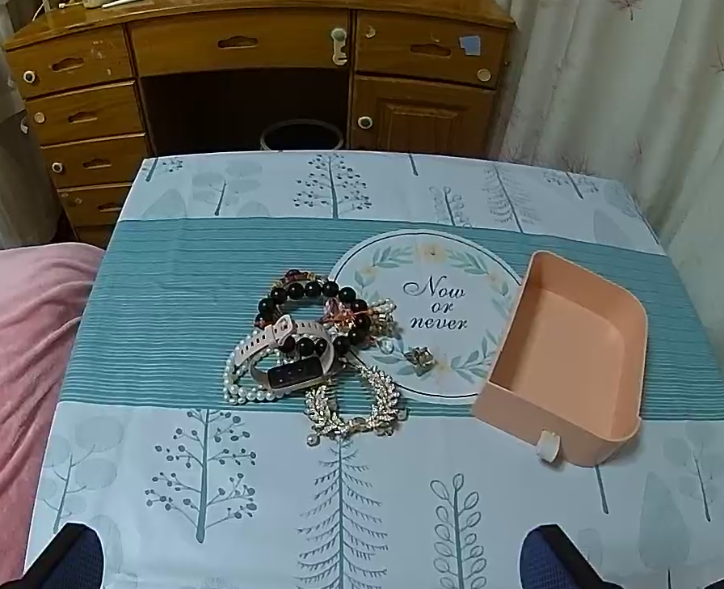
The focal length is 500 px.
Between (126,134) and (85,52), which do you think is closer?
(85,52)

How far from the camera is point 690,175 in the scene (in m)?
0.569

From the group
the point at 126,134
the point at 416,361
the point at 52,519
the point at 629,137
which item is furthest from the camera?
the point at 126,134

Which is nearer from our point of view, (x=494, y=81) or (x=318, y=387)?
(x=318, y=387)

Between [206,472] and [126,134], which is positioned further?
[126,134]

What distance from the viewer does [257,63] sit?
1.028 metres

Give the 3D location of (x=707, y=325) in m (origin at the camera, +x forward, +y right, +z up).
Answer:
(0.493, 0.414, -0.015)

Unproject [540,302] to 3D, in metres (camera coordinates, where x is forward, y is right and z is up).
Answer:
(0.473, 0.177, -0.003)

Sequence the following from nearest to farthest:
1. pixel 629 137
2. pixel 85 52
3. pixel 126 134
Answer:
1. pixel 629 137
2. pixel 85 52
3. pixel 126 134

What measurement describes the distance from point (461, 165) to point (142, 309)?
0.422m

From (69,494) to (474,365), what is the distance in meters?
0.349

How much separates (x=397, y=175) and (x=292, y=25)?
0.603 meters

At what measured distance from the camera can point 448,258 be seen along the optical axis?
50.3 centimetres

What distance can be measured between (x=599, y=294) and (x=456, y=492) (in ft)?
0.822

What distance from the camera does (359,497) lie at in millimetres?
334

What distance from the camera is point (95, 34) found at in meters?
0.915

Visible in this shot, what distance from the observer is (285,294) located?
43.1 cm

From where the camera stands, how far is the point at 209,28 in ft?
3.121

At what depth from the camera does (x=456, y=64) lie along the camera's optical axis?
103.3 centimetres

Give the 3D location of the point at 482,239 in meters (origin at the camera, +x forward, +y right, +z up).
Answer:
(0.530, 0.131, 0.063)

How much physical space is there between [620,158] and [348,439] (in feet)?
2.149

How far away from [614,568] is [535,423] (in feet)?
0.441

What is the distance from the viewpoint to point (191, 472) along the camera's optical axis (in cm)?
33.5
